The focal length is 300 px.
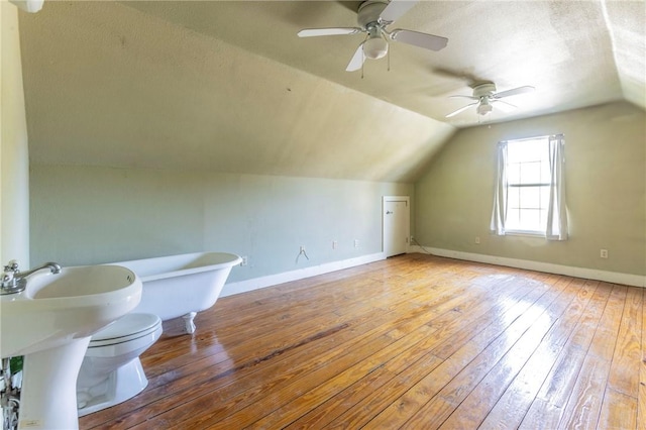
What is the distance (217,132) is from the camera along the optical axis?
3117 mm

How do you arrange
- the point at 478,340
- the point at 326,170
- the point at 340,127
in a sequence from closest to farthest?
the point at 478,340 < the point at 340,127 < the point at 326,170

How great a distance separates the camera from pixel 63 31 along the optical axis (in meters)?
1.89

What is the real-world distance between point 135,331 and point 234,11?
84.2 inches

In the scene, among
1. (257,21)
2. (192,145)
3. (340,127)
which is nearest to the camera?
(257,21)

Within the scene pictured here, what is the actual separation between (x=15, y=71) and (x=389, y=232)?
543 cm

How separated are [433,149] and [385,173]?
1101 mm

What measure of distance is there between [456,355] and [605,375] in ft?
3.05

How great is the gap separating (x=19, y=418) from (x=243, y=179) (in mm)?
2943

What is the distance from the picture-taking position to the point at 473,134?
5.54 metres

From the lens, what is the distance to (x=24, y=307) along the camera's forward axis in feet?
2.96

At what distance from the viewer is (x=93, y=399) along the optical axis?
5.74ft

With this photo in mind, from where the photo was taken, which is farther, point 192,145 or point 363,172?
point 363,172

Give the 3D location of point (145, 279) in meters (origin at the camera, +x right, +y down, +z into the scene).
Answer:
(-1.36, 0.49, 2.27)

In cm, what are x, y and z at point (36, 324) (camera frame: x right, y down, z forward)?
(-89, 34, 92)

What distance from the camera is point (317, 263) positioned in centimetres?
470

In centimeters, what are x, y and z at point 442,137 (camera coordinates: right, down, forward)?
(222, -144, 551)

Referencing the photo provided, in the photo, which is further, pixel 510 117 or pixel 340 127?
pixel 510 117

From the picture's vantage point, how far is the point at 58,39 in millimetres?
1916

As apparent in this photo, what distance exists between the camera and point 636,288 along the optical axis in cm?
398

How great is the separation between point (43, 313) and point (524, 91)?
3921mm

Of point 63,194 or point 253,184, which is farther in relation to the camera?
point 253,184

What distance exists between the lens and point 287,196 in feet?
14.1
